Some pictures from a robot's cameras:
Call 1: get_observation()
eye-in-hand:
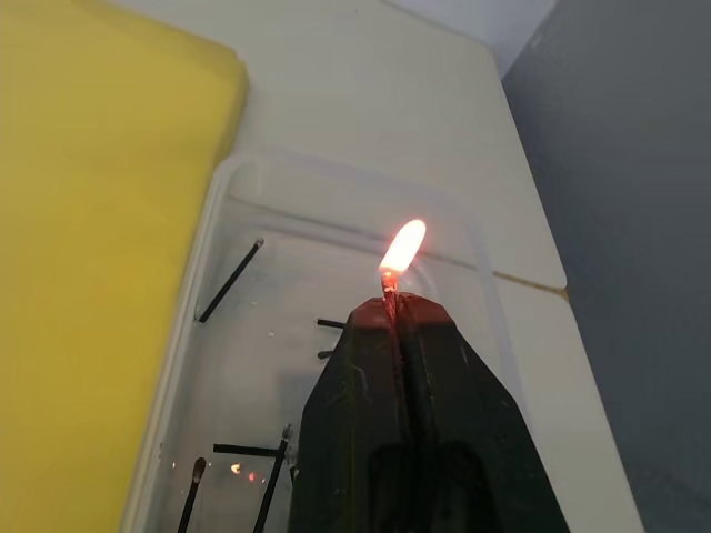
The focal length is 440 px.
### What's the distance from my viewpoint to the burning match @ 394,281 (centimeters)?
10.8

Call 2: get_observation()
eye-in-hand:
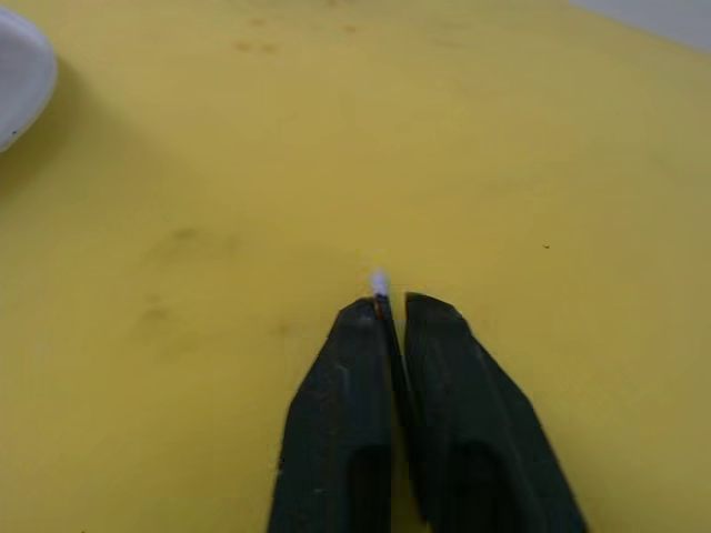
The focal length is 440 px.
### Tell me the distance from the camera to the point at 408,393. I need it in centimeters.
8.2

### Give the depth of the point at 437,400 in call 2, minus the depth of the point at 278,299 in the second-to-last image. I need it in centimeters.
-15.7

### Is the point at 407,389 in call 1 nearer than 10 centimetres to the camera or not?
Yes.

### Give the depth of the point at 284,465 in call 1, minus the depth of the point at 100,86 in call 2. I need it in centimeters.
3.1

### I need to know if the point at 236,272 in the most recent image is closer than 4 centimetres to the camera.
No.

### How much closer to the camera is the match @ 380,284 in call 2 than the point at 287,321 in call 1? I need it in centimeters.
11.2

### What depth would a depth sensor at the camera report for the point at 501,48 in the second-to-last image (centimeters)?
58.4

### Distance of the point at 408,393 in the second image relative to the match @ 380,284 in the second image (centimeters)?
3.1

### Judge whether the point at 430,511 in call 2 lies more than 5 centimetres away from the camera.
Yes.

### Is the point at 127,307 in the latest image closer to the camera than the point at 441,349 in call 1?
No.

